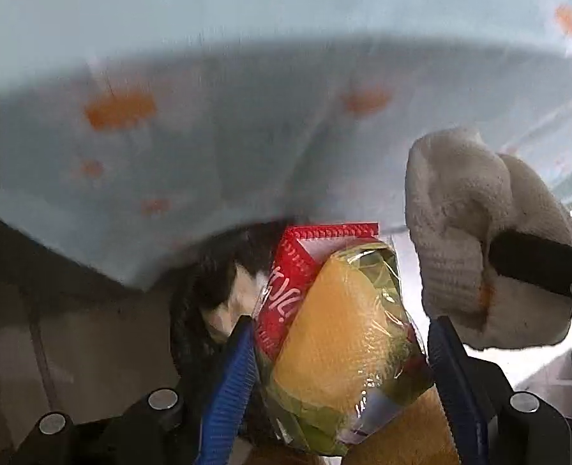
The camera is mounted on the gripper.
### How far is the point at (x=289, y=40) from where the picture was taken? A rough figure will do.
0.11 meters

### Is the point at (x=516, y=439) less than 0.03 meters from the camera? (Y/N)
N

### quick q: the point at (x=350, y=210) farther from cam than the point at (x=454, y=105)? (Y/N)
Y

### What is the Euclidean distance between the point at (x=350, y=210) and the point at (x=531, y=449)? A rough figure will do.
0.37 meters

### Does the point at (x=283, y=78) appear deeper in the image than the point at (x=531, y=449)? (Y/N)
Y

